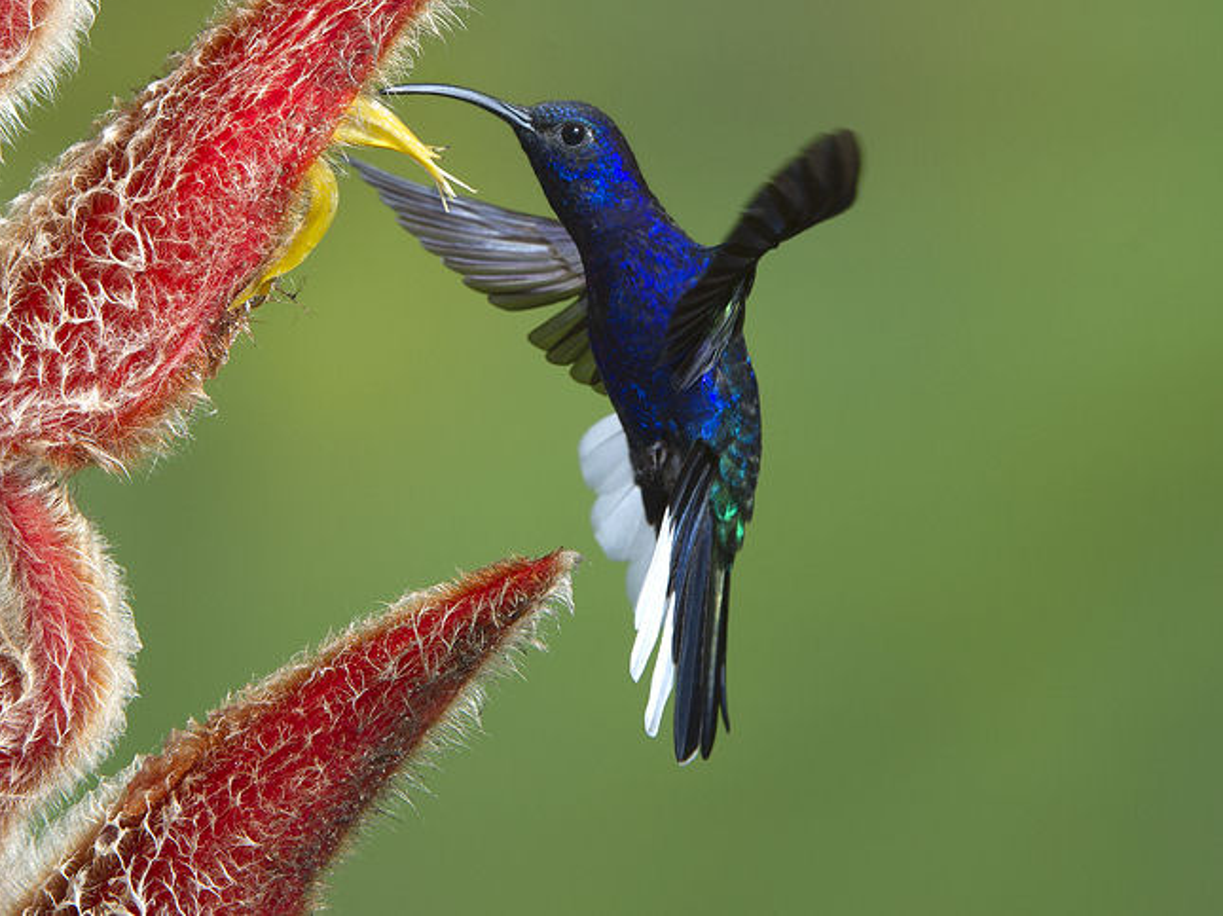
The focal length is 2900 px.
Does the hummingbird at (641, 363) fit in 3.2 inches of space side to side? yep
